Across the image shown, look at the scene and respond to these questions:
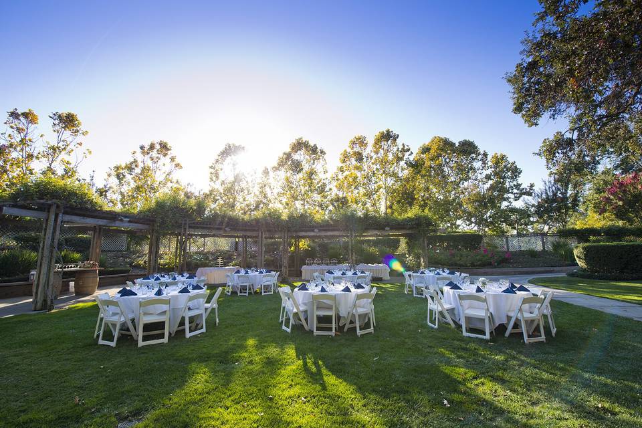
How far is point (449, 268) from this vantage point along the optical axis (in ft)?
55.4

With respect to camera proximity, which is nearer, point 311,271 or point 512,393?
point 512,393

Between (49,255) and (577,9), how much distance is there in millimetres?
13842

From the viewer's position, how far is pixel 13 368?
379 cm

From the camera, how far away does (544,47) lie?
253 inches

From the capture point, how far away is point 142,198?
76.0 ft

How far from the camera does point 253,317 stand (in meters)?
6.76

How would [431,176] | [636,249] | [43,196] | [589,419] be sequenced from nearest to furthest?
[589,419] < [43,196] < [636,249] < [431,176]

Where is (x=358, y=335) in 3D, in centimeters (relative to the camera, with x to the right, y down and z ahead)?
(67, 216, 513)

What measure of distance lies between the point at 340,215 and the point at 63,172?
1818 cm

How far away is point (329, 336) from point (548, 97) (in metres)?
7.43

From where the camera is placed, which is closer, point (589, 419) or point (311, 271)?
point (589, 419)

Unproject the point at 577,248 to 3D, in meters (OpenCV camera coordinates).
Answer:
(12.18, 1.64, 13.68)

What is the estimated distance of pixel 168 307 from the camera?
491 cm

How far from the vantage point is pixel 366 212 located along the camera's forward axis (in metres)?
13.8

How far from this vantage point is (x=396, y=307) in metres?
7.58

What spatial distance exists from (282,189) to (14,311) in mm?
17957

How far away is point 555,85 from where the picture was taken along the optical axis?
6434mm

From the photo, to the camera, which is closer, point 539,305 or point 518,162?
point 539,305

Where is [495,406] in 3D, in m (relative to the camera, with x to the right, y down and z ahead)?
(1.68, 1.85, 2.77)

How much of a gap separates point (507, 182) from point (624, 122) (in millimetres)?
21241

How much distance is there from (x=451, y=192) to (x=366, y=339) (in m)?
21.3

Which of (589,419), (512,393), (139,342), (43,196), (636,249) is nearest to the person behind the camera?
(589,419)
